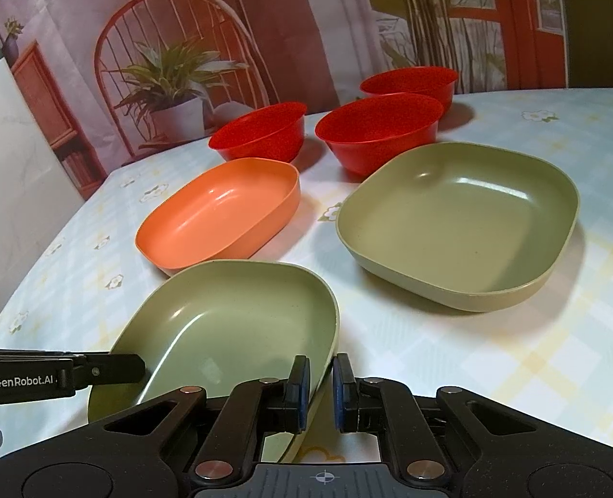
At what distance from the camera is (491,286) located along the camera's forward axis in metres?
0.188

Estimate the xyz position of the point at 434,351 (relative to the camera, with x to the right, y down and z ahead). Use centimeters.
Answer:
(6.8, 5.4, 17.7)

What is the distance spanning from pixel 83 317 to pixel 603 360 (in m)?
0.422

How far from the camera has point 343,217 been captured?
24.2 cm

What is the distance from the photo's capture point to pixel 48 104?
2.403 feet

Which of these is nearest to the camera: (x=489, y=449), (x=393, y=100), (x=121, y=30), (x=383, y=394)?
(x=489, y=449)

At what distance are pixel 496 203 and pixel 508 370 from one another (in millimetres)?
131

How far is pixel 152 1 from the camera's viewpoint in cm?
51.4

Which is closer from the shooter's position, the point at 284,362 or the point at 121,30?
the point at 284,362

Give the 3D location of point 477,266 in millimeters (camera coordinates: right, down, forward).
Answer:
(105, 9, 203)

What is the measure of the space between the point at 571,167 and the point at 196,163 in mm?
473

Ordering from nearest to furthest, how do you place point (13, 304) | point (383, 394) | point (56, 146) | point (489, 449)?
point (489, 449)
point (383, 394)
point (13, 304)
point (56, 146)

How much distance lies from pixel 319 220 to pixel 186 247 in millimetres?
128

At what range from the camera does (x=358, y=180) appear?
12.90 inches

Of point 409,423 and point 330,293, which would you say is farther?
point 330,293

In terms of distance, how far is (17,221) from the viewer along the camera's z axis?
2.978 ft

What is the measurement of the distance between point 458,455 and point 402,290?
15.9 cm

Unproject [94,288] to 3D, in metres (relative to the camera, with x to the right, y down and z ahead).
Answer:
(-0.232, 0.038, 0.343)

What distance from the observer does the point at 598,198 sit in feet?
0.706

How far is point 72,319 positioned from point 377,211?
31.8 cm

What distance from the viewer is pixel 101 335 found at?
28.1cm

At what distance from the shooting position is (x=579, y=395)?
126mm

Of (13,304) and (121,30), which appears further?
(121,30)
